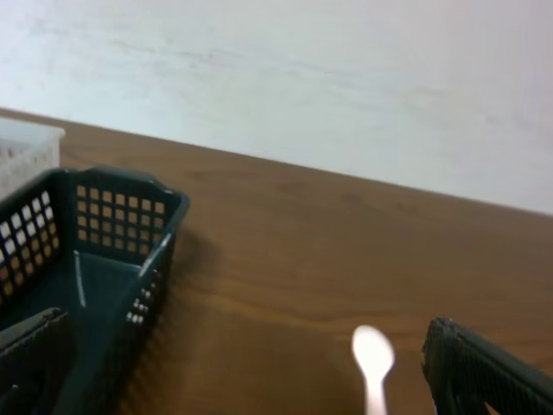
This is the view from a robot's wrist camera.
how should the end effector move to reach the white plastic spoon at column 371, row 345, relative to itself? 4.2 inches to the right, 6.8 inches down and 6.8 inches forward
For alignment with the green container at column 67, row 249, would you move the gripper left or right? left
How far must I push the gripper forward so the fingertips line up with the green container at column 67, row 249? ~9.1 inches
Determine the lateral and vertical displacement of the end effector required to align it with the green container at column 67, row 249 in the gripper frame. 6.8 inches to the left and 4.5 inches down
